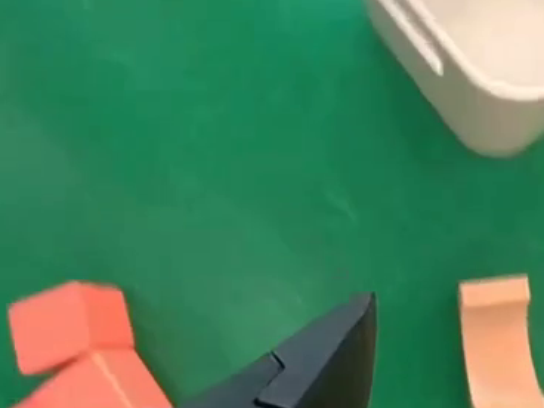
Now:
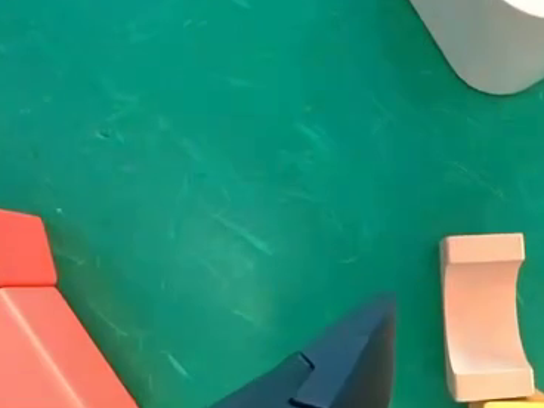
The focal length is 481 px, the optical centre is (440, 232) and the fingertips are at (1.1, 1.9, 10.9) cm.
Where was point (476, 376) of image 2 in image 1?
out of view
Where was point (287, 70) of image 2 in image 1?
[316, 149]
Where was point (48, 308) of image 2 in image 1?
[129, 367]
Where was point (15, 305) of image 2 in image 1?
[106, 366]
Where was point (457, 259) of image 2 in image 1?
[470, 302]
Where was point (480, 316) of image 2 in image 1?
[496, 354]
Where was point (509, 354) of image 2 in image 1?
[524, 386]
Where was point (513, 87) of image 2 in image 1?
[509, 152]
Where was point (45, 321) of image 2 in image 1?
[127, 379]
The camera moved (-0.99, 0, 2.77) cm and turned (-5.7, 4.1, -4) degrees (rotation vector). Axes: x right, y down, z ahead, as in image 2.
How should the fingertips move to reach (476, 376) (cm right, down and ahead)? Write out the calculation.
In image 1: out of view, so can't triangulate
Depth ≈ 17.8 cm
Right of the camera = (x − centre x) × depth / focal length = (476 − 440) × 17.8 / 481 = 1.3 cm
Down from the camera = (y − centre y) × depth / focal length = (376 − 232) × 17.8 / 481 = 5.3 cm
From the fingertips = (right, down, depth) − fingertips = (1.3, 5.3, 17.8) − (1.1, 1.9, 10.9) = (0.2, 3.4, 6.9) cm
Between the fingers? no
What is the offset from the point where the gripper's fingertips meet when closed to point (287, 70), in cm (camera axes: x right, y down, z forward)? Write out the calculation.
In image 1: (316, 149)
Lens distortion: small, but there's too little parallax to triangulate reliably
Depth ≈ 21.6 cm
Right of the camera = (x − centre x) × depth / focal length = (287 − 440) × 21.6 / 481 = -6.9 cm
Down from the camera = (y − centre y) × depth / focal length = (70 − 232) × 21.6 / 481 = -7.3 cm
From the fingertips = (right, down, depth) − fingertips = (-6.9, -7.3, 21.6) − (1.1, 1.9, 10.9) = (-8.0, -9.2, 10.7) cm
Between the fingers? no
